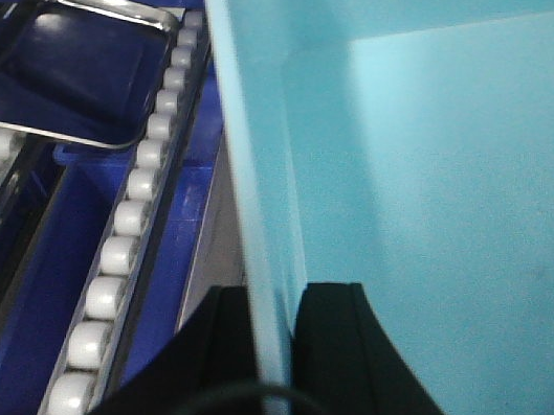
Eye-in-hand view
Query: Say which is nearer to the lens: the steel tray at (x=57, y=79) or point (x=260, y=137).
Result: point (x=260, y=137)
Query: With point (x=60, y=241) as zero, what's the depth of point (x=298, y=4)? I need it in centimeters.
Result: approximately -74.2 cm
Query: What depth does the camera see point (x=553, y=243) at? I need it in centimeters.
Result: approximately 19.5 cm
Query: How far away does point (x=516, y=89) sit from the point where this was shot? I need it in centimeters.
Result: approximately 20.0 cm
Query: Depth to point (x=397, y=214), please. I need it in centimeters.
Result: approximately 19.6 cm
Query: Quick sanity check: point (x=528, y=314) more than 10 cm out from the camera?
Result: yep
